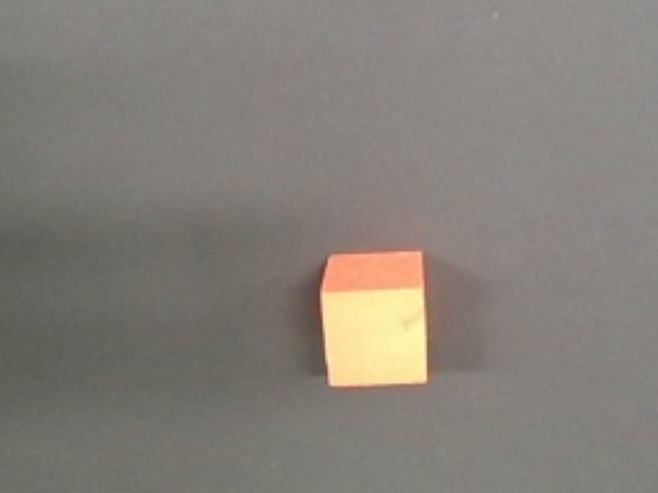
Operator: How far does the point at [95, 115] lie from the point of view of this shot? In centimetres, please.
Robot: 62.1 cm
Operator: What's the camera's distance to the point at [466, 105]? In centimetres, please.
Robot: 59.8 cm
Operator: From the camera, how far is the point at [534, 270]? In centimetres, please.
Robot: 63.1 cm
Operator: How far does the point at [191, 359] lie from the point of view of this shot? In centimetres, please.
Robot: 67.3 cm
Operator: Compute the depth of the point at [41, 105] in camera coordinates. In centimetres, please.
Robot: 62.1 cm
